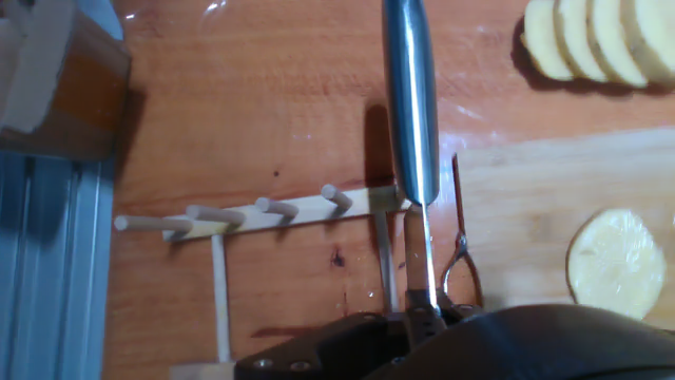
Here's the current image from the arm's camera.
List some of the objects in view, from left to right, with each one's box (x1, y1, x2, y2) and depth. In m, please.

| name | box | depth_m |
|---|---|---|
| brown container | [0, 0, 131, 160] | 0.334 |
| wooden peg rack | [115, 185, 410, 242] | 0.368 |
| wooden cutting board | [457, 128, 675, 328] | 0.355 |
| potato slice | [521, 0, 573, 80] | 0.354 |
| potato slice | [554, 0, 609, 82] | 0.348 |
| potato slice | [567, 209, 667, 320] | 0.345 |
| potato slice | [587, 0, 648, 88] | 0.342 |

